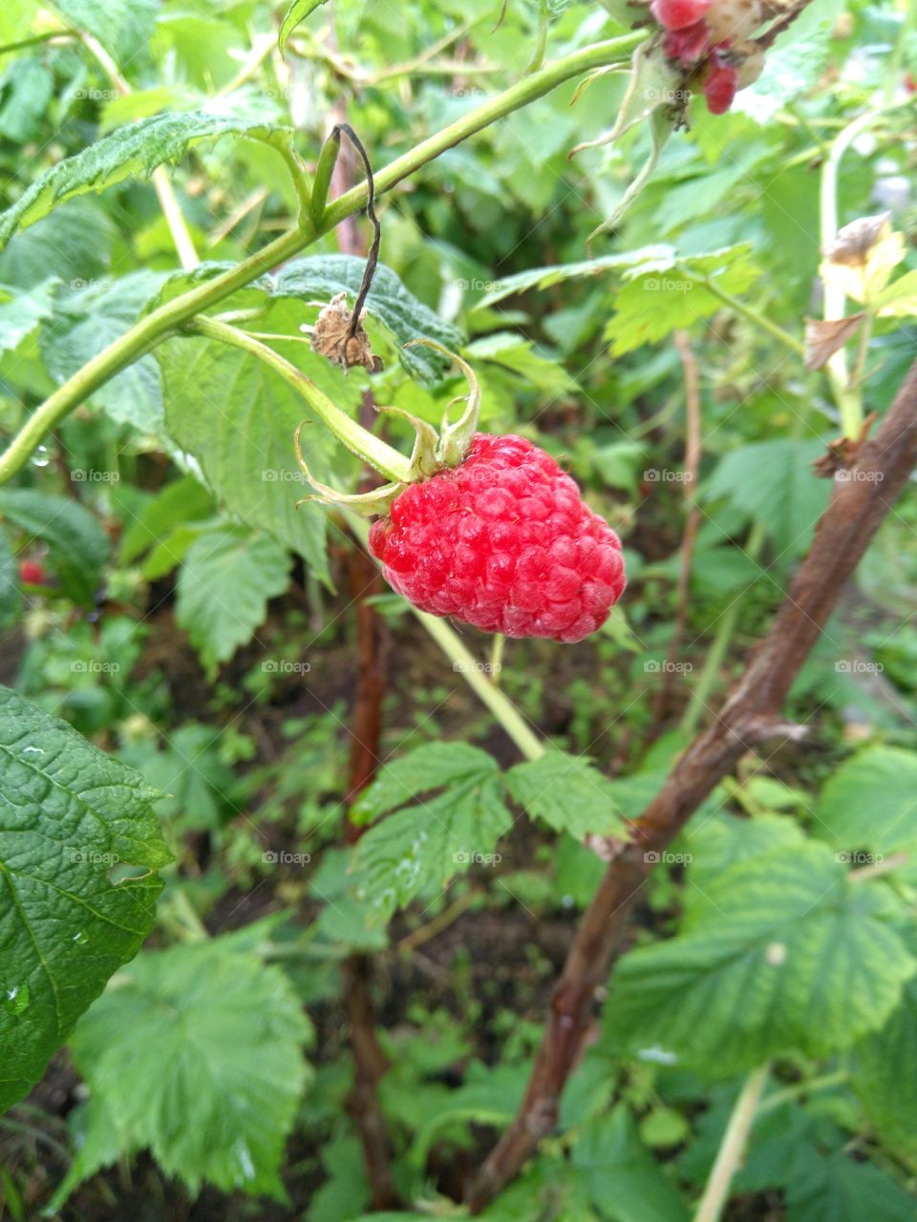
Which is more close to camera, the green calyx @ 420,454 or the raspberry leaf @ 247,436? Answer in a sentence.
Of the green calyx @ 420,454 and the raspberry leaf @ 247,436, the one in front from the camera's view is the green calyx.
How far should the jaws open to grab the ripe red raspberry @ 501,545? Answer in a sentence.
The estimated width of the ripe red raspberry @ 501,545 is 1.9 cm.
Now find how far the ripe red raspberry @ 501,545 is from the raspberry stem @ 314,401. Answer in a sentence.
Between the raspberry stem @ 314,401 and the ripe red raspberry @ 501,545, the distance is 2.2 cm.
